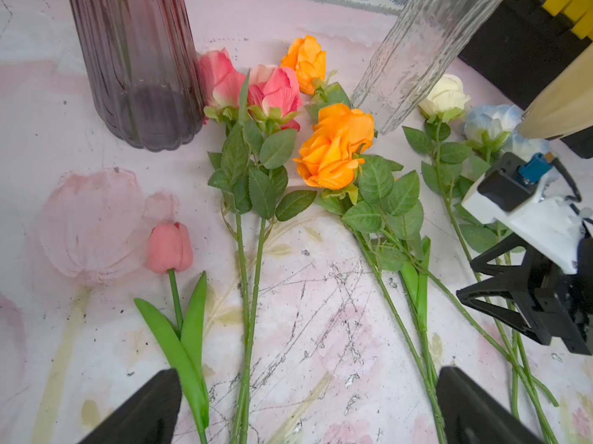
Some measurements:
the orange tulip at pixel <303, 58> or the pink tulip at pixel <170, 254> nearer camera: the pink tulip
